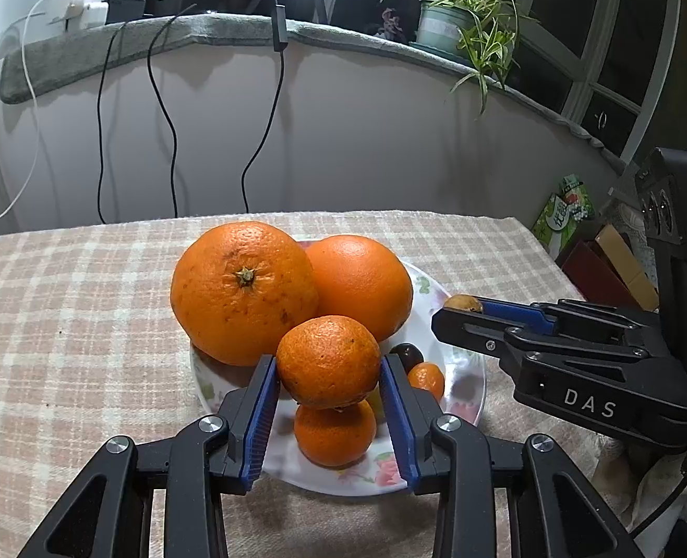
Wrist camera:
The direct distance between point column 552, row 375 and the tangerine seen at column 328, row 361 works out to 0.08 m.
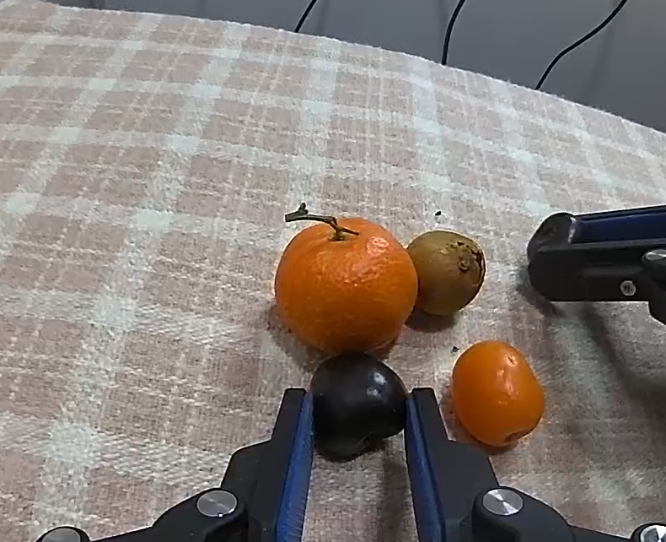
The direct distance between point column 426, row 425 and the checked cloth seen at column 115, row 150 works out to 0.14 m.
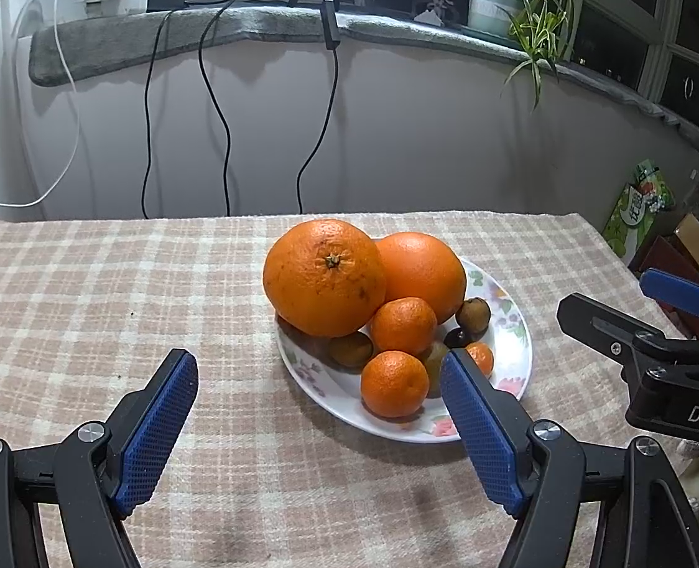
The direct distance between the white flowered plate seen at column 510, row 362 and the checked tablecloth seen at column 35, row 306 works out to 0.37 m.
